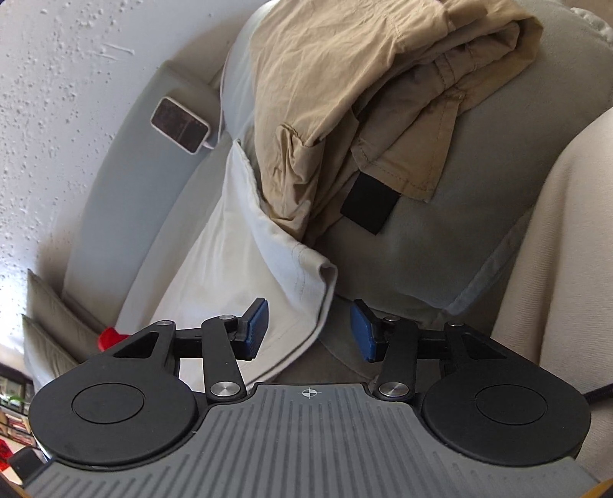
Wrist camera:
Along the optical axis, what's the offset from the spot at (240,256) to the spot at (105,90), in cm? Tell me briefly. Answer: Something like 27.2 cm.
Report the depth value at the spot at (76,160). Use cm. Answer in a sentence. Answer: Its depth is about 62.6 cm.
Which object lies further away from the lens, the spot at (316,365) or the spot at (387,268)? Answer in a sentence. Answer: It's the spot at (316,365).
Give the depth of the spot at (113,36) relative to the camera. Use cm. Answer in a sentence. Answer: That's 46.6 cm.
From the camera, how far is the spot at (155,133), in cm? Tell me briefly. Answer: About 57.6 cm.
